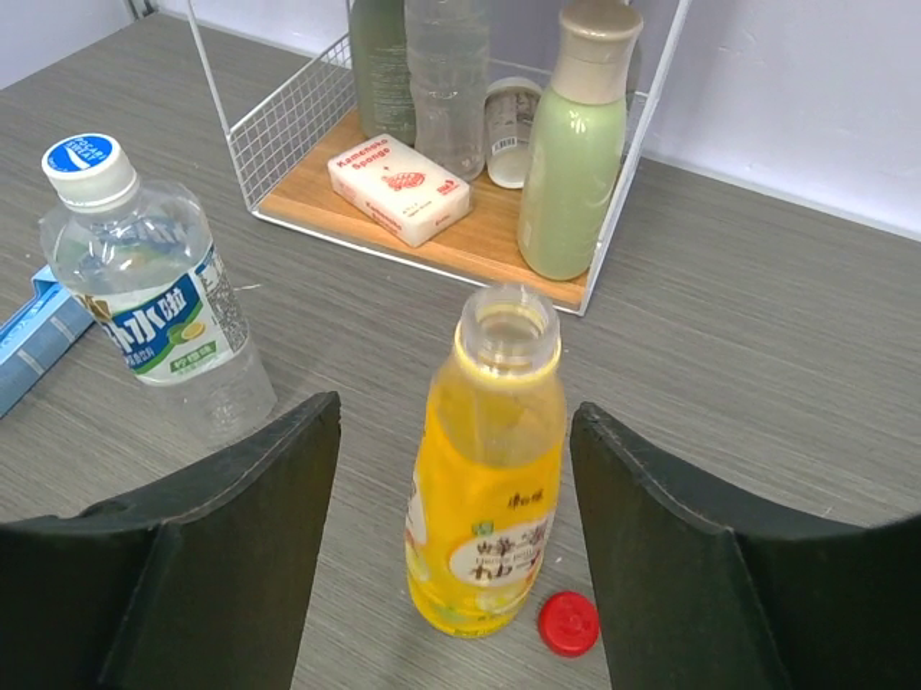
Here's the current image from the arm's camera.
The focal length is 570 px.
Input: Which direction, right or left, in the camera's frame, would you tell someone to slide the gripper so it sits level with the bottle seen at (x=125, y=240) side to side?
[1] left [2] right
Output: 1
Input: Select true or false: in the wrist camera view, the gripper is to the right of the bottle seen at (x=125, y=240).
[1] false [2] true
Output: 2
